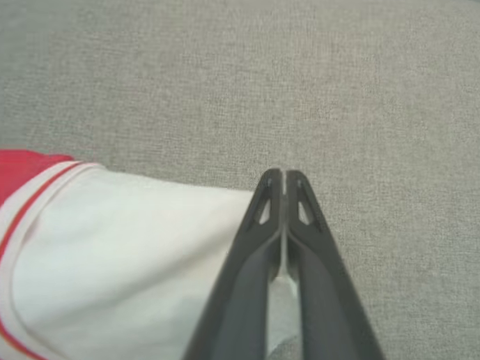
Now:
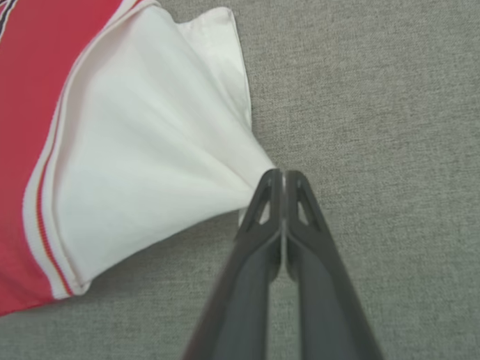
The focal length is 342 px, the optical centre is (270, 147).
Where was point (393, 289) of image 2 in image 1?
out of view
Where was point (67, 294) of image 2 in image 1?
out of view
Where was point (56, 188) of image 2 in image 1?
out of view
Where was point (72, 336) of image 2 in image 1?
out of view
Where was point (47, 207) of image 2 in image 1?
out of view
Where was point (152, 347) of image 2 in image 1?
out of view
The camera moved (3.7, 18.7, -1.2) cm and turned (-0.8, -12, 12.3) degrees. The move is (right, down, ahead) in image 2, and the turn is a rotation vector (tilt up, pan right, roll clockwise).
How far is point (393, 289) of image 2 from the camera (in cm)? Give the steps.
Same point in image 1: out of view, so can't triangulate
Depth ≈ 13.3 cm
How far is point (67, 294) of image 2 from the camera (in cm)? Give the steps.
Same point in image 1: out of view, so can't triangulate
Depth ≈ 13.7 cm
